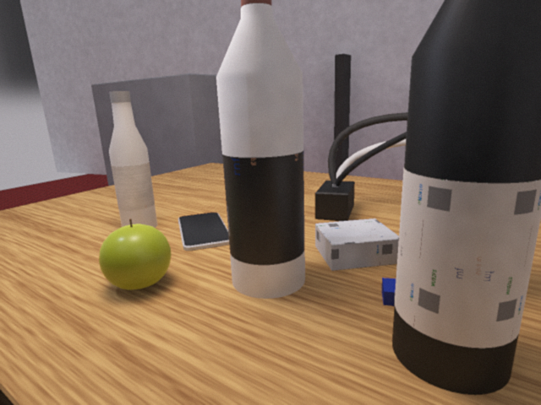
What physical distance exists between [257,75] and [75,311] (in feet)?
1.009

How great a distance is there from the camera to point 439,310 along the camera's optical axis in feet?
0.789

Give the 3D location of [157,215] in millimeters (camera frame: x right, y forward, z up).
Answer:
(-221, 683, -26)

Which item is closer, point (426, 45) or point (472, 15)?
point (472, 15)

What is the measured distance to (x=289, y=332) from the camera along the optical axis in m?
0.323

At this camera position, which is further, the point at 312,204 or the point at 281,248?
the point at 312,204

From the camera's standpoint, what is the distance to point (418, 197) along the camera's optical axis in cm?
23.8

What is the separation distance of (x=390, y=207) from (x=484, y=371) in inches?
17.93

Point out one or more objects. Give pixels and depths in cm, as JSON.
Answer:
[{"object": "phone", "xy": [203, 231], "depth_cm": 56.4}, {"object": "bottle", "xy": [130, 165], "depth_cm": 56.3}, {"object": "box", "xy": [356, 244], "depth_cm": 42.9}]

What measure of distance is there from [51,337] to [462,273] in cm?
35.8

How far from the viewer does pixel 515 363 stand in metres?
0.276

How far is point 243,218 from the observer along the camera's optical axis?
0.361m

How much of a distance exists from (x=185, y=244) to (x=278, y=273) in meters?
0.196

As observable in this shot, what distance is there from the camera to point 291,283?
384mm

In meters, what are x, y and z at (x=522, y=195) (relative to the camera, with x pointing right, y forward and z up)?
(0.150, 0.208, 0.004)

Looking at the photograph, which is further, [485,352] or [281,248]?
[281,248]

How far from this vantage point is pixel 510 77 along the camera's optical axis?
0.189m

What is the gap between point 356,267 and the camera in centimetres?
43.9
